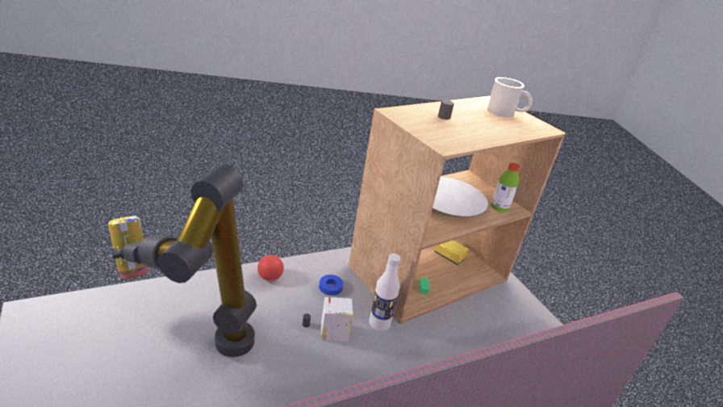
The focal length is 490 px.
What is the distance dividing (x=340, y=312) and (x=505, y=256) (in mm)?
624

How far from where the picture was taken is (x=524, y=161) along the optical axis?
1442 millimetres

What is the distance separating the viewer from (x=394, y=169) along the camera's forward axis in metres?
1.250

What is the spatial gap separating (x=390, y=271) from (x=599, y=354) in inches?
20.25

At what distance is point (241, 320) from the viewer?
3.722ft

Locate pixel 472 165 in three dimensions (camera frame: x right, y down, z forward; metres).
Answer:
(0.365, -0.126, 1.617)

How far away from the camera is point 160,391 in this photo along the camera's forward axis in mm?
1090

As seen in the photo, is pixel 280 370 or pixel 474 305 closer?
pixel 280 370

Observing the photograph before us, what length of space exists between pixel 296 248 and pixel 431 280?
3.859 feet

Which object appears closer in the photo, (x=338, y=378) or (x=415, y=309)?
(x=338, y=378)

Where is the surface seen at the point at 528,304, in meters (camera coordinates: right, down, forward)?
(0.517, 0.310, 1.518)

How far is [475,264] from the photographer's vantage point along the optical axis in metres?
1.633

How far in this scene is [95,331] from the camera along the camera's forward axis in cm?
119.9

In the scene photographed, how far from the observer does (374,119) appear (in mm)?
1279

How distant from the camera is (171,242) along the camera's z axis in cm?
100.2

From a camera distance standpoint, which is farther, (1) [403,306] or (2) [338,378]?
(1) [403,306]

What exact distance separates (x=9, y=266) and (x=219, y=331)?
1.543 meters
